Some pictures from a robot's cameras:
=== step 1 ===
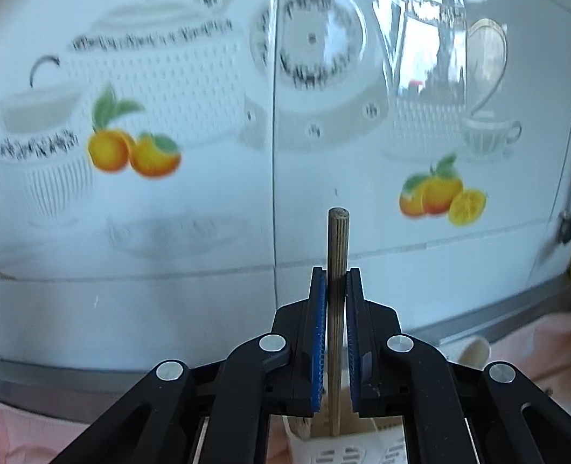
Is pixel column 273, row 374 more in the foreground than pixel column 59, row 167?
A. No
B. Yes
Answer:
B
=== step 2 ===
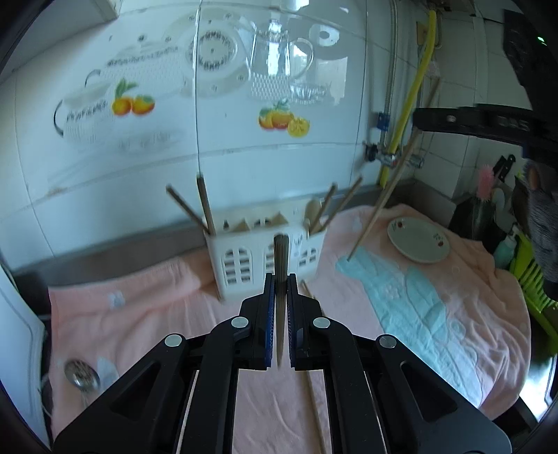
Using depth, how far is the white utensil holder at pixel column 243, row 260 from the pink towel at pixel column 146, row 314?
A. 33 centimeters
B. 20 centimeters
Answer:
B
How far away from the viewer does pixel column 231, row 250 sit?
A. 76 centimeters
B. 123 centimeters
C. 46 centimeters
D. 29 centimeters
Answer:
D
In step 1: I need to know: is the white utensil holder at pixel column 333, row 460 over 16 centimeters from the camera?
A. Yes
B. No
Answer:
A
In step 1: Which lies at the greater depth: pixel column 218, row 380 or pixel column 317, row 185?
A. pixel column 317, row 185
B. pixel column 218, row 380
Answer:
A
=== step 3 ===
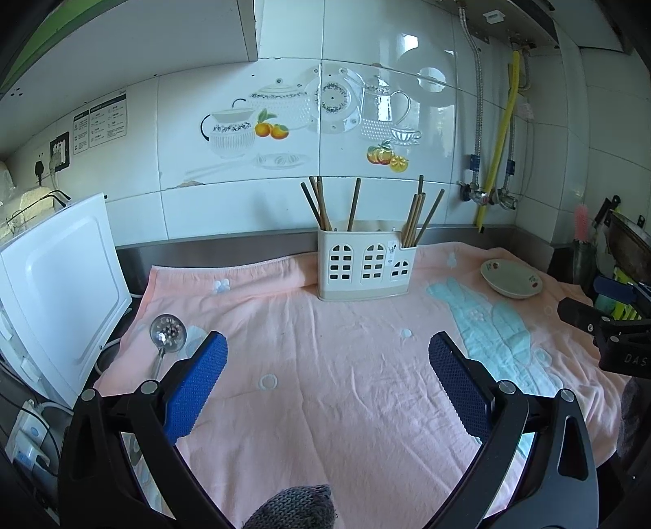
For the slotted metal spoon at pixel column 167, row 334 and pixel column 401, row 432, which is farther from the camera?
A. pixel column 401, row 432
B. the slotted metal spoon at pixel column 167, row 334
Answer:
B
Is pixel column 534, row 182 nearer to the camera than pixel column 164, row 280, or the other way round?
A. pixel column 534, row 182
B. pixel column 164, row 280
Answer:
B
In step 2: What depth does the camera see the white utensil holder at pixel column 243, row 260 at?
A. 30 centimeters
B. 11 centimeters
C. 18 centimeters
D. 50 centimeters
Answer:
A
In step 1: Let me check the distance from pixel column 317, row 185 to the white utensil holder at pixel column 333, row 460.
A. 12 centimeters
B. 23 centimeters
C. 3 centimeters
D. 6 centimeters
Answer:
B
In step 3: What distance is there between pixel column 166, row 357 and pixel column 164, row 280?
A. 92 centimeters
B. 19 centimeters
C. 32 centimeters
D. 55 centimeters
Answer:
B
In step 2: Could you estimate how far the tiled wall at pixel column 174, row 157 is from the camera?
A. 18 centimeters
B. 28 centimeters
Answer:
B
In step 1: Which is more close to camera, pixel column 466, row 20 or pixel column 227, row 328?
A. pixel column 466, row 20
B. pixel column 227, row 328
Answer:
A
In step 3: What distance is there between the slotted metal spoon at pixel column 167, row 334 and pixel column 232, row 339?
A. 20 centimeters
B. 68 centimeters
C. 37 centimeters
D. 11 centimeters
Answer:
D
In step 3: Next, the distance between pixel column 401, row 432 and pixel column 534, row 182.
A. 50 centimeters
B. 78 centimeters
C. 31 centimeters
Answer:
B
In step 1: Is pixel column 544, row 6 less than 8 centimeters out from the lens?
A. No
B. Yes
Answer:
A
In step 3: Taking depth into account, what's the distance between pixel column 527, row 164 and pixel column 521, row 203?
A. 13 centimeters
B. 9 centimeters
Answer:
A
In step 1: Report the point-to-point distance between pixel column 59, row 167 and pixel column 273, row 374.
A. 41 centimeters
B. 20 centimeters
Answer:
B
